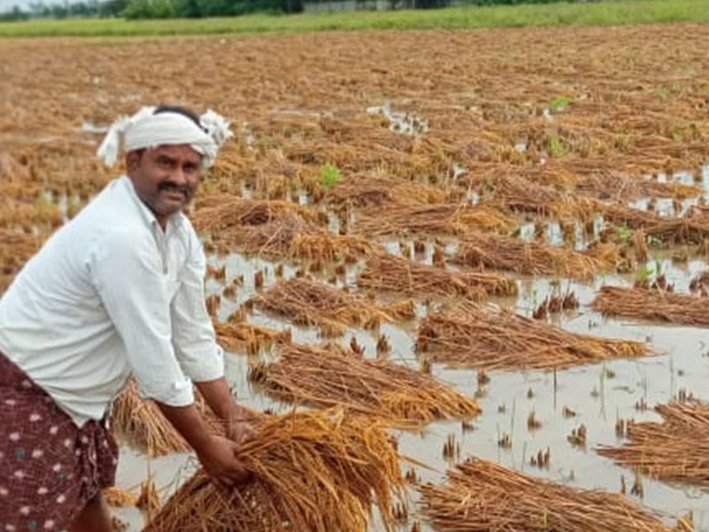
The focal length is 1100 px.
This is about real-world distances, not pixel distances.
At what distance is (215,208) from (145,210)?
6207 mm

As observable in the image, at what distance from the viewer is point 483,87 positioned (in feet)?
60.3

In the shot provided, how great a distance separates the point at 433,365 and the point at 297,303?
1.15 m

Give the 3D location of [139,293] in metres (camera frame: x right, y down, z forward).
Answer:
(-0.50, 0.06, 2.55)

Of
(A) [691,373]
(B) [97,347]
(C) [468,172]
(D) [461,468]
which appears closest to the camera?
(B) [97,347]

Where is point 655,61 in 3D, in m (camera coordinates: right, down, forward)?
(5.72, -3.88, 21.20)

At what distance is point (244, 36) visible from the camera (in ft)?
128

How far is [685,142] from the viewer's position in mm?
11540

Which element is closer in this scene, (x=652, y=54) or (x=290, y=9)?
(x=652, y=54)

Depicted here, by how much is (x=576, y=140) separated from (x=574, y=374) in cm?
697

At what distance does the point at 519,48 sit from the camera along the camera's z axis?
26.6m

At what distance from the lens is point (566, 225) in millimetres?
8098

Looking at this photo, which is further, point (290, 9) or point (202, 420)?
point (290, 9)

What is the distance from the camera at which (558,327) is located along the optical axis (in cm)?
580

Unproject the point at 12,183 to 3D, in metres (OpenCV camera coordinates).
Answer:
(-3.20, -0.78, 10.31)

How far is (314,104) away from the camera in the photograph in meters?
16.8

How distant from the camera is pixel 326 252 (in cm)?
749

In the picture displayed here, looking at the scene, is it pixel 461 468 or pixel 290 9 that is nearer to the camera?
pixel 461 468

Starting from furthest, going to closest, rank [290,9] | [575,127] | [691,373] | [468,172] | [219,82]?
[290,9] > [219,82] > [575,127] > [468,172] > [691,373]

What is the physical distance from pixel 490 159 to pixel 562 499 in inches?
291

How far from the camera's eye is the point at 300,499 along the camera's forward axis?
284 centimetres

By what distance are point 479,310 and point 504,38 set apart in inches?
1029

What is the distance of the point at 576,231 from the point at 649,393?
10.5 feet
